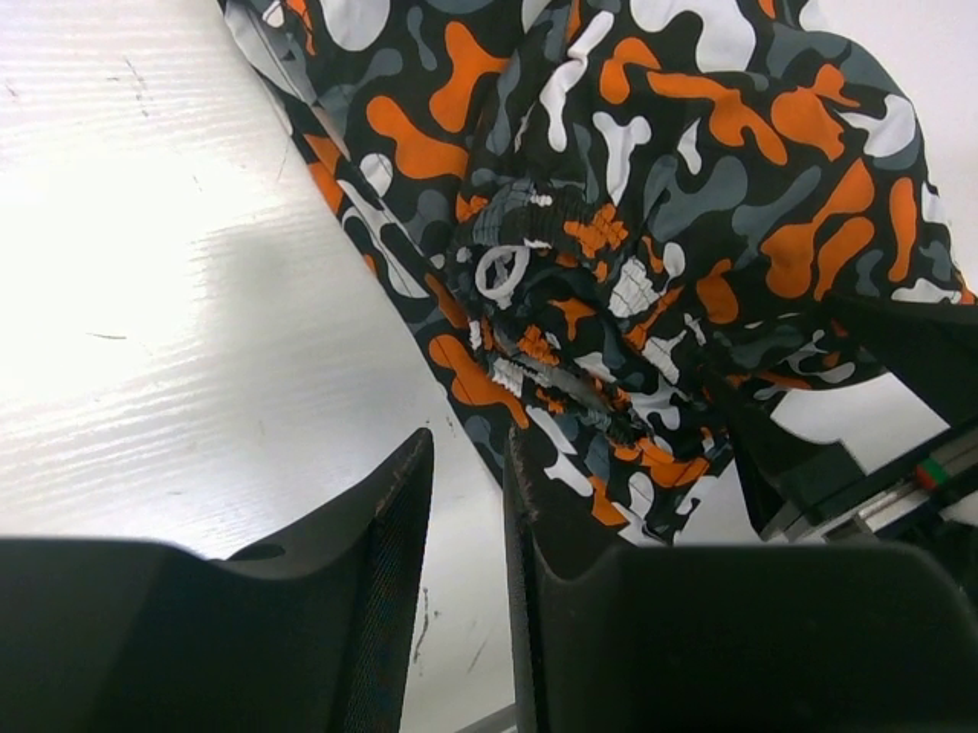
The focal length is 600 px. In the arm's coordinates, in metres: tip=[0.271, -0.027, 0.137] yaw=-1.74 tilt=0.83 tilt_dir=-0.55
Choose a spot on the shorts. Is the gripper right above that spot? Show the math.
Shorts: at (659, 197)
Going straight down, the gripper lands at: (368, 373)
Gap right in the image ≈ 0.111 m
Gap up in the image ≈ 0.076 m
Image right, in the arm's axes = (cos(yaw), sin(yaw)) = (cos(-1.74), sin(-1.74)) = (-0.168, -0.986)
Image up, in the arm's axes = (-sin(yaw), cos(yaw)) = (0.986, -0.168)
Move = gap right × image right + gap up × image up = 0.111 × (-0.168, -0.986) + 0.076 × (0.986, -0.168) = (0.056, -0.122) m
Goal = tip + move = (0.271, -0.027) + (0.056, -0.122) = (0.327, -0.149) m
Length of the move = √(0.056² + (-0.122)²) = 0.134 m
Lined up (within 0.02 m)? 0.134 ≥ 0.02, so no
